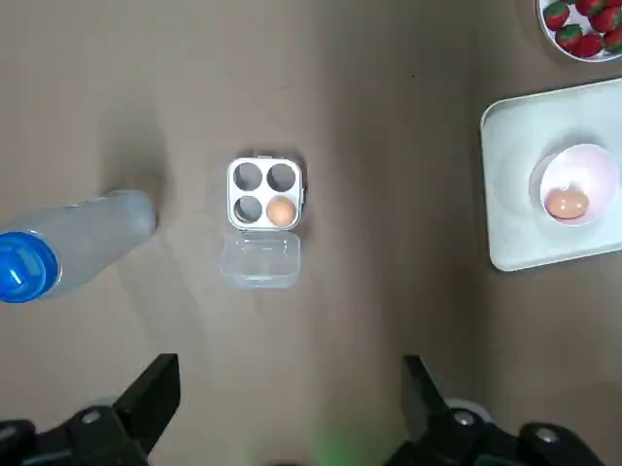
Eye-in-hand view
L/R offset to the egg box located at (259, 257): 6.9 centimetres to the left.
fingertip plane to the egg box located at (259, 257): 35.4 centimetres.
